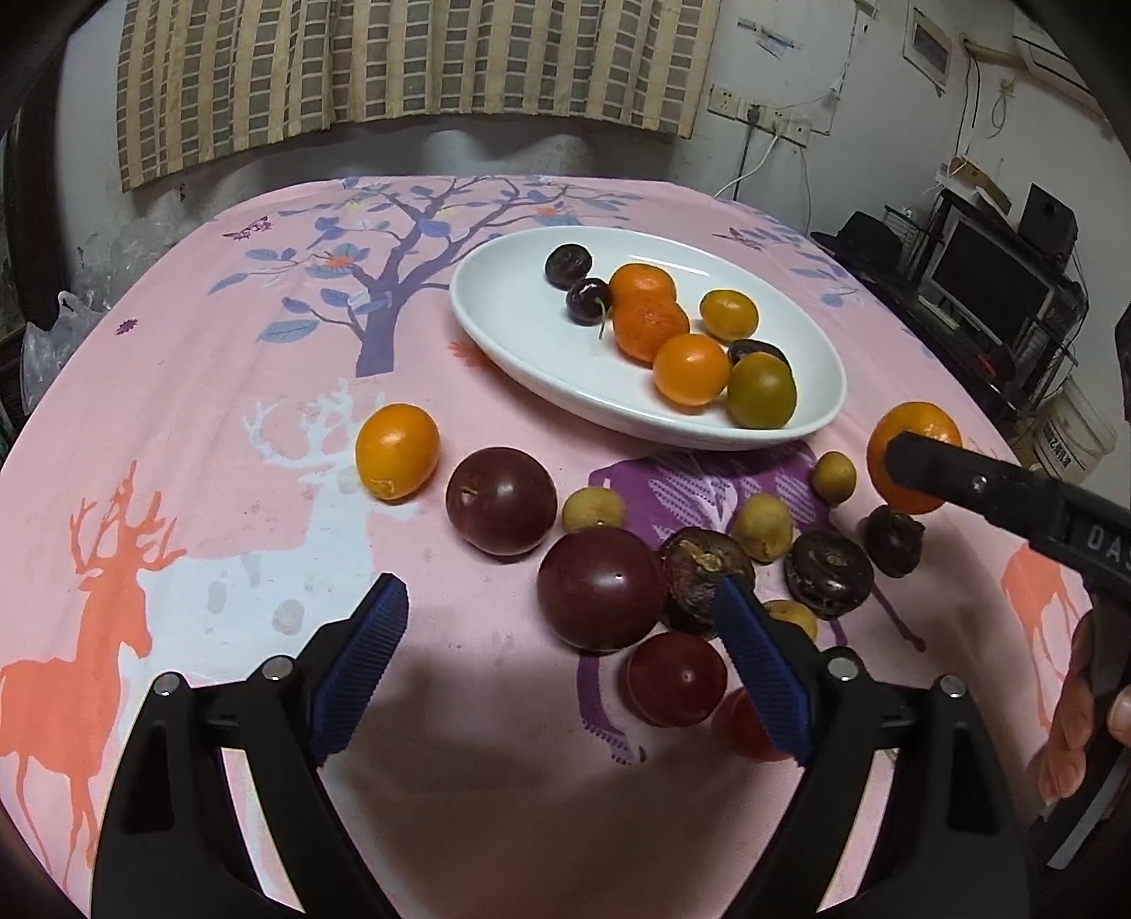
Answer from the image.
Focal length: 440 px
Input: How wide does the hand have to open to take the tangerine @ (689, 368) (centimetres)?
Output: 3.7 centimetres
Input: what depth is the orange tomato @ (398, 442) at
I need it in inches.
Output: 6.2 inches
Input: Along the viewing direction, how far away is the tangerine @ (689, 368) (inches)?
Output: 7.8 inches
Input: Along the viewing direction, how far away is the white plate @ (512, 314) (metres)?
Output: 0.263 metres
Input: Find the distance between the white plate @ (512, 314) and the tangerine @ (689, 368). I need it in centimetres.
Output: 12.3 centimetres
